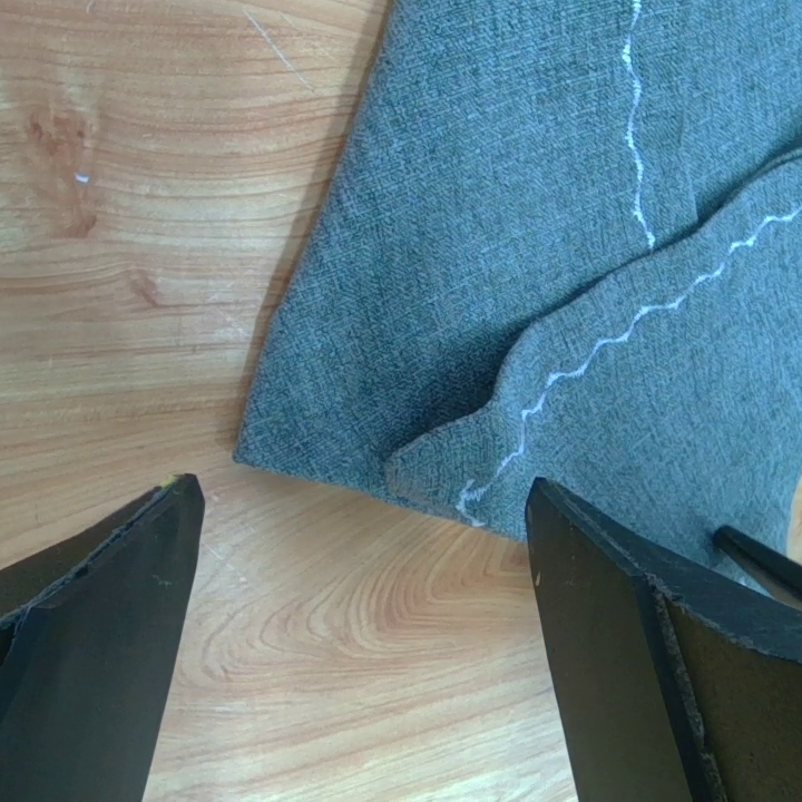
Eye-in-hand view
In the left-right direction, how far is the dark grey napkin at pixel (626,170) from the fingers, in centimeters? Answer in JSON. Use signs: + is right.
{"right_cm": 8.0}
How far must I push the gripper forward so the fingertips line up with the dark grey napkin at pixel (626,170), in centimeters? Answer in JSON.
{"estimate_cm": 11.8}
